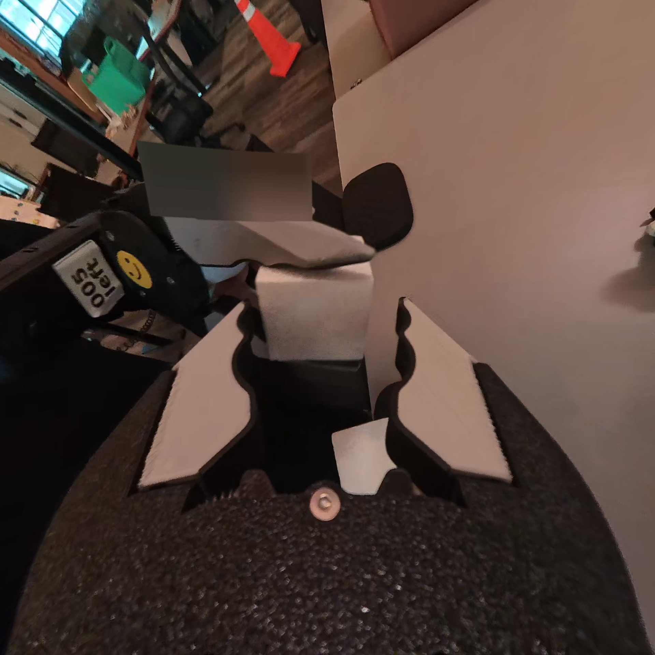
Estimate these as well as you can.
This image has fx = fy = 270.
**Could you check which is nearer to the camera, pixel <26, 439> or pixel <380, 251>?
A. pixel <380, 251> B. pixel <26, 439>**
B

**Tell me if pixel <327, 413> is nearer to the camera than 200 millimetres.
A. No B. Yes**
A

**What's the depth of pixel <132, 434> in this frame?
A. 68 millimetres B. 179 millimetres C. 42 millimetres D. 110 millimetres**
A

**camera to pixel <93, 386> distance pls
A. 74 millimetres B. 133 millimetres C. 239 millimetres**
C

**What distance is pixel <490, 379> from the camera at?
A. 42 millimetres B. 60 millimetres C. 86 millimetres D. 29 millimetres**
C

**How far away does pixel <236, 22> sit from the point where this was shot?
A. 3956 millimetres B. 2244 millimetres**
A

